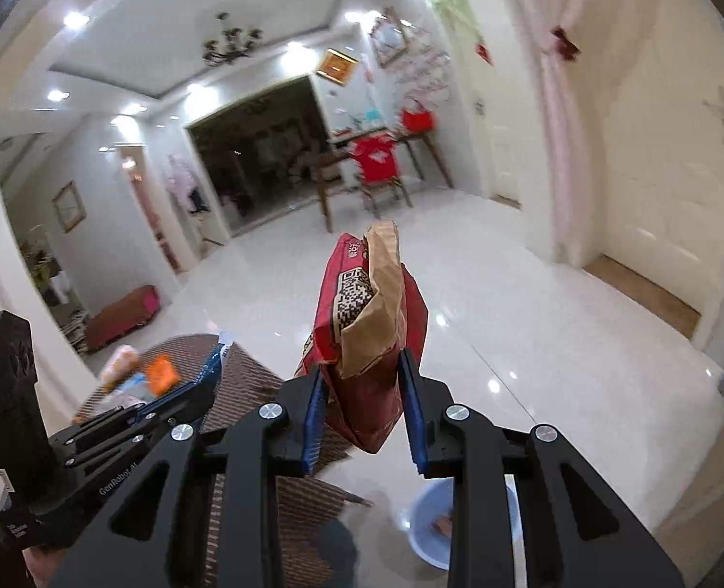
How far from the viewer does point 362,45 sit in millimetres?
3328

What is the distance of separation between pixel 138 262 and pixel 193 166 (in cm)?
195.9

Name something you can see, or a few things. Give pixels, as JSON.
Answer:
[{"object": "chandelier", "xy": [231, 39]}]

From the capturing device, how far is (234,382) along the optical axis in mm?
353

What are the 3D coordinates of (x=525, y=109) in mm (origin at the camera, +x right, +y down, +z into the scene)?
(830, -925, 1121)

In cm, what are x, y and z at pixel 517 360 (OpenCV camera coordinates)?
(62.4, 27.1, 106.5)

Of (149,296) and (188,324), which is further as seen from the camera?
(149,296)

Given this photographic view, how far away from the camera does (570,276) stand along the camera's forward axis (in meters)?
1.335

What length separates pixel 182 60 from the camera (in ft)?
7.528

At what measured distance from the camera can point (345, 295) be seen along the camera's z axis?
0.108 metres

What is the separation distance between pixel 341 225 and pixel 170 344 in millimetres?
2766

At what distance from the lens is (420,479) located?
2.645 ft

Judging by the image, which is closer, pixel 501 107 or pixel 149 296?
pixel 501 107

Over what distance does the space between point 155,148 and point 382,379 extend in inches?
205.74

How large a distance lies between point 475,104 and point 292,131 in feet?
12.067

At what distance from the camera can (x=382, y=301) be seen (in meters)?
0.103

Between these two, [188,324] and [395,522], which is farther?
[188,324]

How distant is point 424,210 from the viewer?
2.790 m
